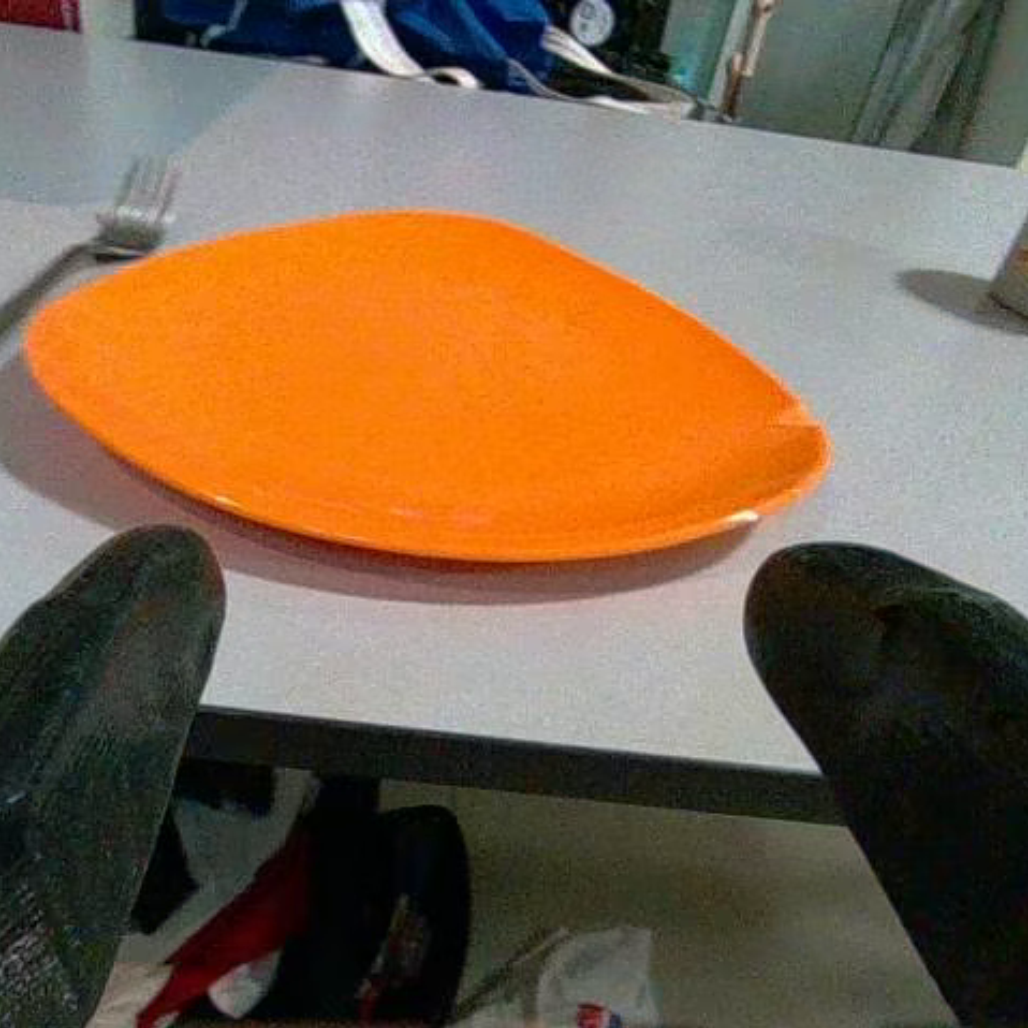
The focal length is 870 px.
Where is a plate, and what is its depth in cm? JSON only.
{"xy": [423, 376], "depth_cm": 28.5}
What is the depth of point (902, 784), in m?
0.078
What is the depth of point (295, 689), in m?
0.174
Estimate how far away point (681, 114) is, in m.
0.844
